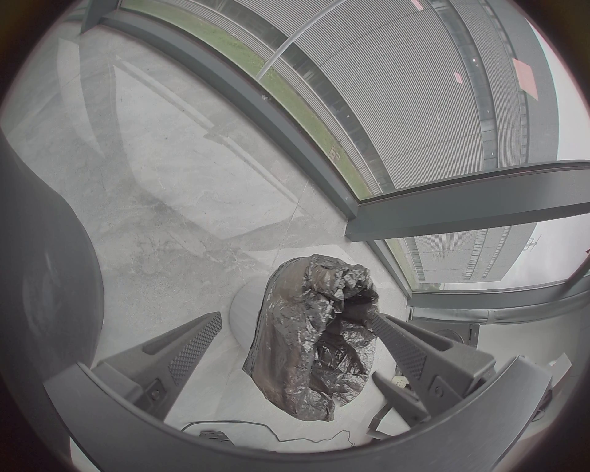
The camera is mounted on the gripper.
**Question:** Order the spot at (195, 304) and the spot at (241, 106) by distance to the camera: which is closest?
**Answer:** The spot at (195, 304)

**Question:** Which object has the greater depth, the spot at (184, 224) or the spot at (394, 290)?
**Answer:** The spot at (394, 290)

**Question:** Looking at this photo, what's the depth of the spot at (295, 107)?
**Answer:** 40.3 centimetres

**Question:** What's the distance to the spot at (436, 230) from the camera position?
**Answer:** 41.1 centimetres

**Question:** Estimate how far from the lens the spot at (301, 135) is.
**Answer:** 46.1 centimetres

